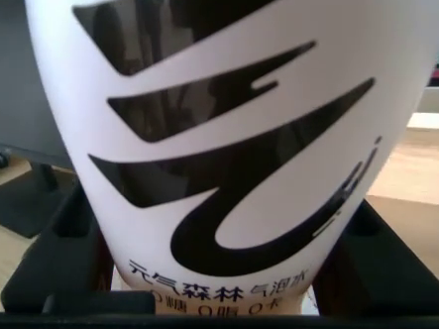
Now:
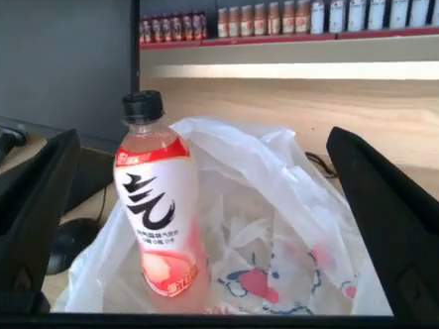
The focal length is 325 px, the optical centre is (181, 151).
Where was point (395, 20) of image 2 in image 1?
hidden
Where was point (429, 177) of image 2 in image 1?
hidden
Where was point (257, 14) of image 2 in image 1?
hidden
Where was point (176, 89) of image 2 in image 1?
hidden
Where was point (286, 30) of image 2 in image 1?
hidden
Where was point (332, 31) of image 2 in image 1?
hidden
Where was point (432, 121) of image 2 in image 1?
hidden
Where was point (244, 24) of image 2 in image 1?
hidden
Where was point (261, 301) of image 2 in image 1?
hidden
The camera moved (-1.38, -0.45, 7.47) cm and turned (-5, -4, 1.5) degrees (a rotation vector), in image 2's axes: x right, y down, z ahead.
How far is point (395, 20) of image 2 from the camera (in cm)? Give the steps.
Same point in image 1: hidden, so can't triangulate
Estimated depth ≈ 146.0 cm
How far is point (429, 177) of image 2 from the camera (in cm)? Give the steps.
Same point in image 1: hidden, so can't triangulate
Estimated depth ≈ 37.8 cm
